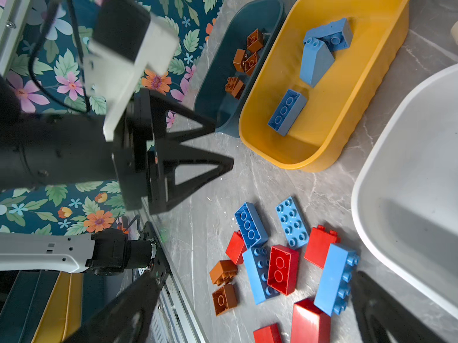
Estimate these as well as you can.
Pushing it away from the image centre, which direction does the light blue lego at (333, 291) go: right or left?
Right.

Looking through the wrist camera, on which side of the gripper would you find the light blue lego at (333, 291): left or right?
Right.

